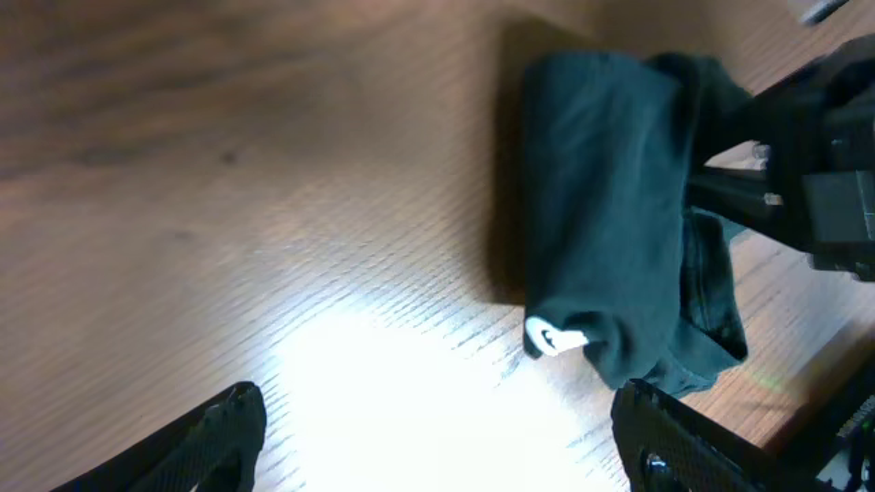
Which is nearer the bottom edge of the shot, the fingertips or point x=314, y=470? Point x=314, y=470
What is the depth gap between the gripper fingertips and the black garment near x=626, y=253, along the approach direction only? Roughly 0.102 meters
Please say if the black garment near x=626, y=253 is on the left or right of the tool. Right
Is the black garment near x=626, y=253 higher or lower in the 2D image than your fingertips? Higher
